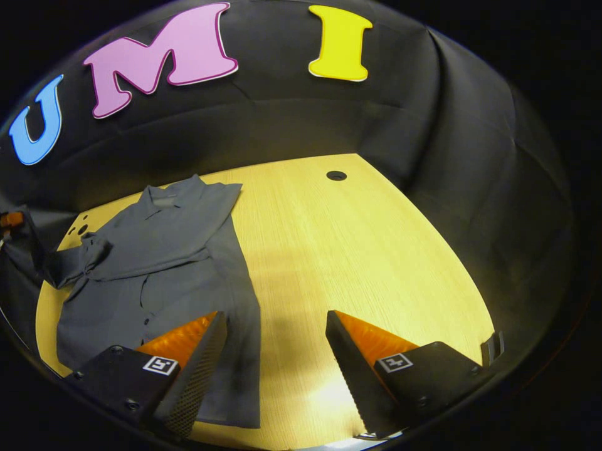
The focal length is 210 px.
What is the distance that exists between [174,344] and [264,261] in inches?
9.24

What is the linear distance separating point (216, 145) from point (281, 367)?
1.832ft

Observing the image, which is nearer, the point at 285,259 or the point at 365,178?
the point at 285,259

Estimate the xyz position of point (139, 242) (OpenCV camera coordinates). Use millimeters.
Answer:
(-357, 41, 341)

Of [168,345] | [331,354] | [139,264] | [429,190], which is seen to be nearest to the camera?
[168,345]

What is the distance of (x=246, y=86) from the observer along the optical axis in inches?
12.99

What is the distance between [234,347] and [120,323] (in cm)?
21.7

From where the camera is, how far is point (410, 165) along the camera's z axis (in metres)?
0.59

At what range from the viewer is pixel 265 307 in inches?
9.83

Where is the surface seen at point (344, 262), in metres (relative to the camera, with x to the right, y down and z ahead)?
(0.070, 0.064, 0.307)

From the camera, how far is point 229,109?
376 mm

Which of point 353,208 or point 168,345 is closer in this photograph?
point 168,345

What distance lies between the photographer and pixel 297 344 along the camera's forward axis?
210 millimetres

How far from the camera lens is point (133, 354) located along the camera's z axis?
4.8 cm

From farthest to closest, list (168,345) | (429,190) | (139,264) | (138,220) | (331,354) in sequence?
(429,190), (138,220), (139,264), (331,354), (168,345)

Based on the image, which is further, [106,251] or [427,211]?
[427,211]

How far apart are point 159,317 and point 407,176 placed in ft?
2.60

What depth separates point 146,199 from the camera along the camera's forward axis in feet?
1.49

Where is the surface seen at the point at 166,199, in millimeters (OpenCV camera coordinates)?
(-363, -85, 456)

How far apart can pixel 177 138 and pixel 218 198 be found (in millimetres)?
226

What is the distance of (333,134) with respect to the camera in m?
0.53

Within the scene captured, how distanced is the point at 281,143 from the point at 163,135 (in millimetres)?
322

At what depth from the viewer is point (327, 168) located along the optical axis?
21.02 inches
